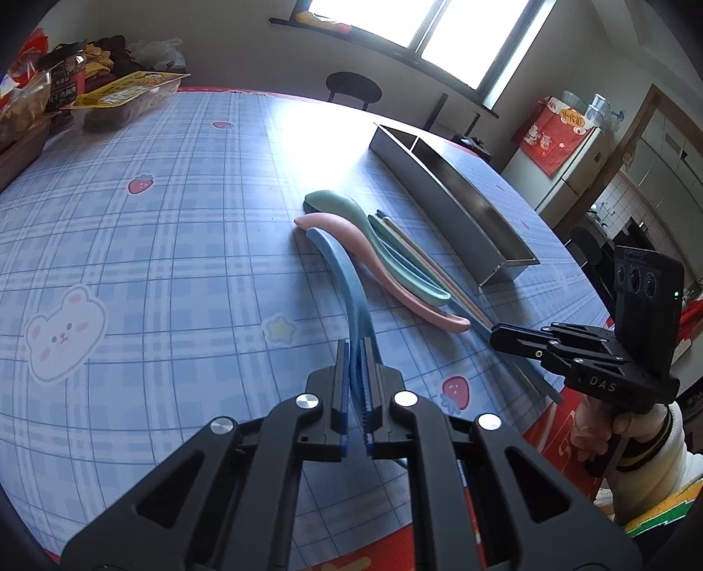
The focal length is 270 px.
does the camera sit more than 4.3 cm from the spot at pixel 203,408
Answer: Yes
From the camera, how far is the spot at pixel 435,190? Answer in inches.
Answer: 11.0 in
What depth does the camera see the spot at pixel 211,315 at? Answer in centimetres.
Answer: 13.1 cm
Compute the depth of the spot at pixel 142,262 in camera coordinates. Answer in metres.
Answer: 0.130 m
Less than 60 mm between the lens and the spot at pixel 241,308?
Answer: No
